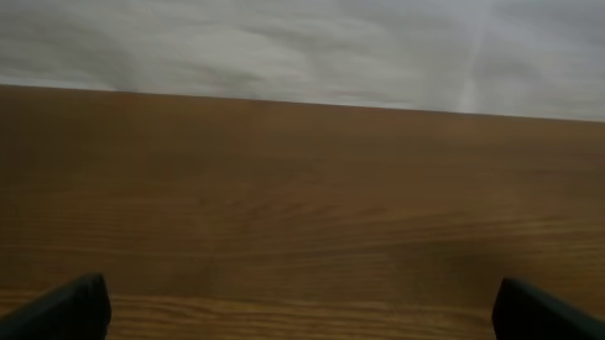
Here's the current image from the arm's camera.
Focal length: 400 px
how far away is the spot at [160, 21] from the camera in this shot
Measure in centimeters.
approximately 57.0 cm
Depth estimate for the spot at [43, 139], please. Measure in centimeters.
approximately 49.0 cm
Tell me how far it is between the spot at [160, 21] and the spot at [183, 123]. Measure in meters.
approximately 0.158 m
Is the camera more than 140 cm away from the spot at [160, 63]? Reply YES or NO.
NO
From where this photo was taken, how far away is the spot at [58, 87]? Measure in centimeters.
approximately 62.5 cm
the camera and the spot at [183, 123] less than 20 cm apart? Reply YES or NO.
NO
